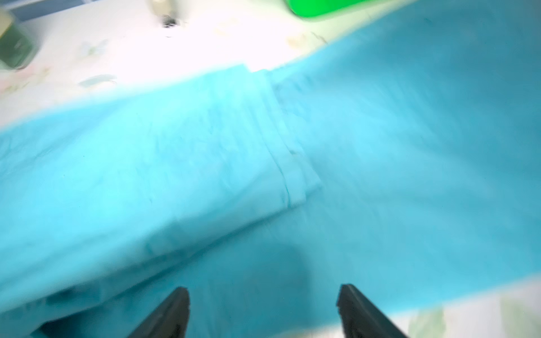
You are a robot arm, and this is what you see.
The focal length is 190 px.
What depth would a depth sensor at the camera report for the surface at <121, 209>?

6.7 inches

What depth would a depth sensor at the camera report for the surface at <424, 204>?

6.3 inches

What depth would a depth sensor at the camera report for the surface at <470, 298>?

5.5 inches

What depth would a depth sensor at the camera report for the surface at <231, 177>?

6.9 inches

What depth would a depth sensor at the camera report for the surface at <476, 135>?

6.7 inches

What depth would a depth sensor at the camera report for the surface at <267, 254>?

6.0 inches

